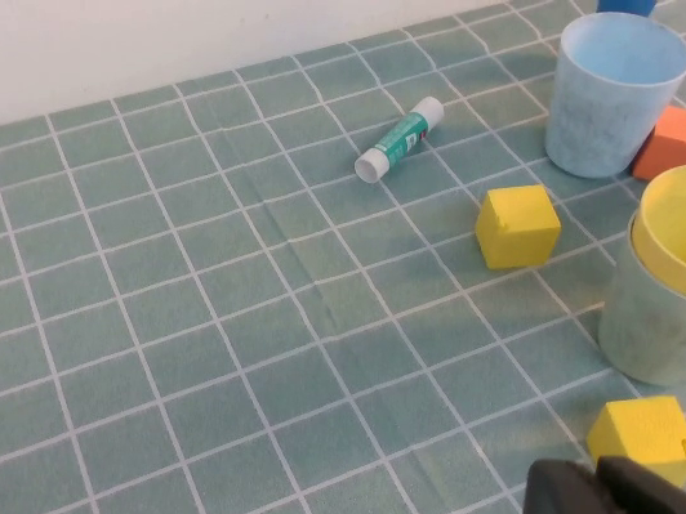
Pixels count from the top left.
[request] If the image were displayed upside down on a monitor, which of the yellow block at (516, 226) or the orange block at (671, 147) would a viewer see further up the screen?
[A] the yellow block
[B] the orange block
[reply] A
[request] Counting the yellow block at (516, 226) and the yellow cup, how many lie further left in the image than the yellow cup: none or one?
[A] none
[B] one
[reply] B
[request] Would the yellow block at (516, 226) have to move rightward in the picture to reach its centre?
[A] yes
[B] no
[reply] B
